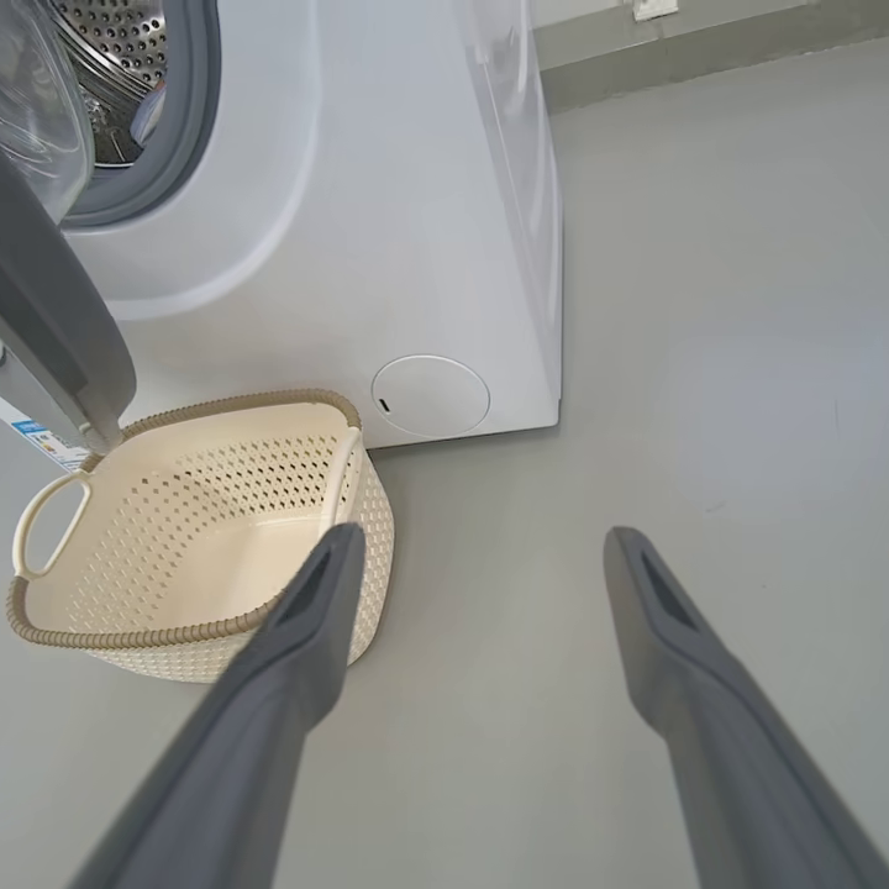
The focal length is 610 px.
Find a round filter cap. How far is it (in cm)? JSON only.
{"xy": [430, 395], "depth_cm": 53.8}
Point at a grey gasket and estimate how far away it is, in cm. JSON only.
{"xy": [195, 125], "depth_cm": 39.2}
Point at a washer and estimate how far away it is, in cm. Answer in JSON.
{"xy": [417, 185], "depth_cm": 38.9}
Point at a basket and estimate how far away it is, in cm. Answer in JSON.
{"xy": [169, 637], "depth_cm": 36.2}
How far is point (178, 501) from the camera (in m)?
0.597
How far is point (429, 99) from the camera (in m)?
0.348
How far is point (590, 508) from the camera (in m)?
0.503
